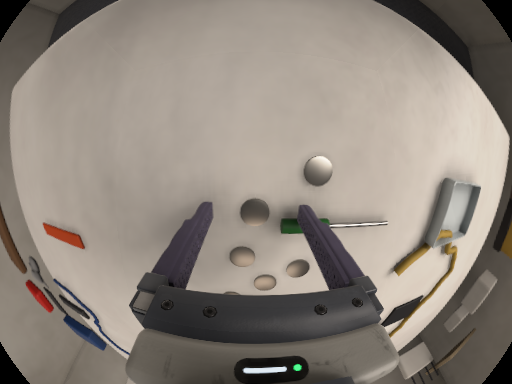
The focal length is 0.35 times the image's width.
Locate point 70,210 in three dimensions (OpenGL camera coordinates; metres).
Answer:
(-0.301, -0.030, -0.177)

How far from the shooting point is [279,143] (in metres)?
0.159

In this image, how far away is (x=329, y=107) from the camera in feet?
0.485

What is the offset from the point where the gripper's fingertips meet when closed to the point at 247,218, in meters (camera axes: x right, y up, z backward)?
(-0.008, -0.008, -0.012)

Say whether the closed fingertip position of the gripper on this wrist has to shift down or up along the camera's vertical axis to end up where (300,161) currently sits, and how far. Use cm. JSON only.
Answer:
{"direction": "up", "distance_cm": 4.7}

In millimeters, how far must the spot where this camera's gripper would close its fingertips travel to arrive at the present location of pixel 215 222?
48

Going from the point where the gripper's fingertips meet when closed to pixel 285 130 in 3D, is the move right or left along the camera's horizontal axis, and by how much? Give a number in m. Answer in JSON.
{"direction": "right", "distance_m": 0.027}

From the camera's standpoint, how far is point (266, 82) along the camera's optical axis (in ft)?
0.460

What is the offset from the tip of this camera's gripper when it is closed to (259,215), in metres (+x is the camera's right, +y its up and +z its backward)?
(0.004, -0.005, -0.011)

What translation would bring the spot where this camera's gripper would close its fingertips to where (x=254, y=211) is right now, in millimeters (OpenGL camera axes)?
(-1, -1, -10)

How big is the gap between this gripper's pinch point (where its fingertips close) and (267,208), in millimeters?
15

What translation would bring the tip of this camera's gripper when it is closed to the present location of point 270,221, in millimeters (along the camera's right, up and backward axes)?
(15, -12, -18)

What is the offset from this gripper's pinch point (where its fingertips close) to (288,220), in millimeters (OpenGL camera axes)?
(32, -10, -7)

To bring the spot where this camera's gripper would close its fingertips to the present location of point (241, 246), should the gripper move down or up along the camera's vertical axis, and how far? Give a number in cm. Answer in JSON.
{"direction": "down", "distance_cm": 4.3}

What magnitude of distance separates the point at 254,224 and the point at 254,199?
2.8 centimetres

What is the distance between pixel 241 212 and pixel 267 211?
26 mm

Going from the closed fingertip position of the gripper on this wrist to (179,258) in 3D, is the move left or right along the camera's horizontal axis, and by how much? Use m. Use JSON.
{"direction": "left", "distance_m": 0.041}

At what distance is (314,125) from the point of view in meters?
0.154

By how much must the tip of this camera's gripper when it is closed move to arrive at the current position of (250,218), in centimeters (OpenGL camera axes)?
(-0.5, -0.8, -1.2)

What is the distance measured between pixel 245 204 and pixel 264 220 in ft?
0.086
